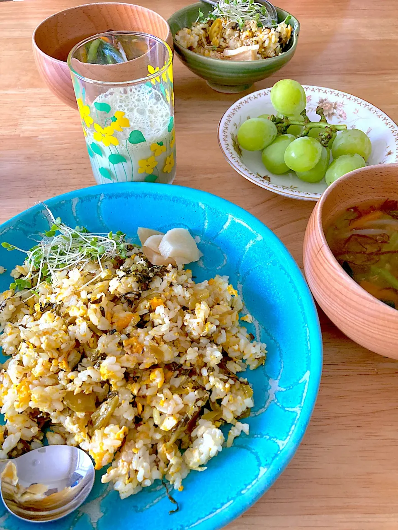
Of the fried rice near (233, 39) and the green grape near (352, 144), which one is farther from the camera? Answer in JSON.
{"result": "fried rice"}
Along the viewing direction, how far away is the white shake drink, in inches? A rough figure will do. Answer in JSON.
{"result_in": 15}
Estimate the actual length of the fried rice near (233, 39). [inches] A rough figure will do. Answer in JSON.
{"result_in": 4}
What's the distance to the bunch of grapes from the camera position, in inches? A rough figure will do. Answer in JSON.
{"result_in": 16}
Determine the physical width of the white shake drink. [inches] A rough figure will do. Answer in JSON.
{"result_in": 3}
